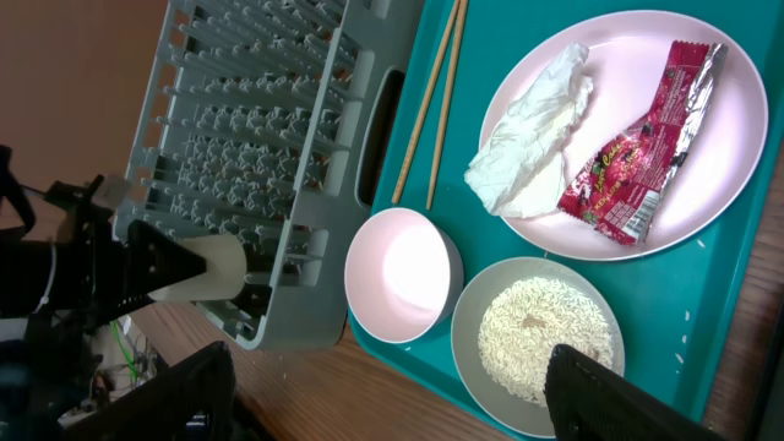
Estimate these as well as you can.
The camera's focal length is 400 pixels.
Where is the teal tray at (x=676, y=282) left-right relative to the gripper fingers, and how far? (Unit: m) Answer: right 0.193 metres
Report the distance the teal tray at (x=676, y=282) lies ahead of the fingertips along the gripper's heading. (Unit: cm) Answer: 15.3 centimetres
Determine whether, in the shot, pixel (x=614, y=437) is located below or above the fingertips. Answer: below
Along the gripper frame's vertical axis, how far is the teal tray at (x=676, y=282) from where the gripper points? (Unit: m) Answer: down 0.077 metres
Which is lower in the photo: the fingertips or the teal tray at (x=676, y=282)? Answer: the fingertips
